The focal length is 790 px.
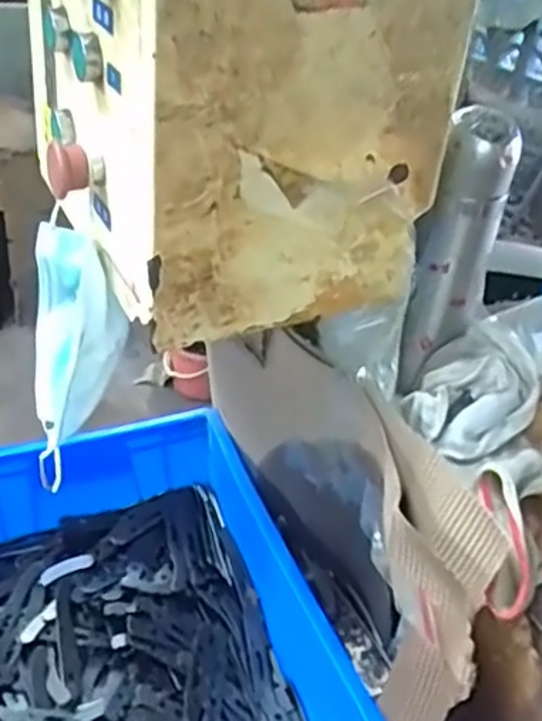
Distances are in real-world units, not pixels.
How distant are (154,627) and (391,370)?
338 millimetres

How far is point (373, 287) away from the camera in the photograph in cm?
54.4

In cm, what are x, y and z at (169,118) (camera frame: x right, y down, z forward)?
(-5.3, -12.7, 40.2)

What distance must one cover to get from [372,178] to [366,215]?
1.00 inches

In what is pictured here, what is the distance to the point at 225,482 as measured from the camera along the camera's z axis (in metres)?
0.83

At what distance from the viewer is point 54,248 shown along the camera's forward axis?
0.57 metres

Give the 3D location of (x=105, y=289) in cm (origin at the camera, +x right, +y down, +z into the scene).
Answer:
(-11.5, -5.0, 54.0)

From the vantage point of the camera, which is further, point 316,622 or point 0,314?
point 0,314

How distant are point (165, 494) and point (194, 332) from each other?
0.42 meters

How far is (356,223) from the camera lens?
1.655 feet

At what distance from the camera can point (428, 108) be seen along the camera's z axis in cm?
47.8

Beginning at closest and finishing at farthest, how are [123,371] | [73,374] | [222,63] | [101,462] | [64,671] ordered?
1. [222,63]
2. [73,374]
3. [64,671]
4. [101,462]
5. [123,371]

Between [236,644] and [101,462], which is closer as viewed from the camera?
[236,644]

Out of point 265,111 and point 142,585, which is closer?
point 265,111

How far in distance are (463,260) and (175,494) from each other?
42.4 centimetres

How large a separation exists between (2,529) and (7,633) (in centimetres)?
13.3

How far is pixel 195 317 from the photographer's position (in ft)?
1.60

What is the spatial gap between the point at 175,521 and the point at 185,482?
0.04 meters

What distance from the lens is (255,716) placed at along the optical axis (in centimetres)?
69.6

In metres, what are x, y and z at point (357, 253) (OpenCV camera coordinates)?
(0.057, -0.071, 0.520)

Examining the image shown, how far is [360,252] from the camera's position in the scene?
1.706ft

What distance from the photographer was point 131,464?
841mm

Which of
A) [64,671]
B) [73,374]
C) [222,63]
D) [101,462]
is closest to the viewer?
[222,63]
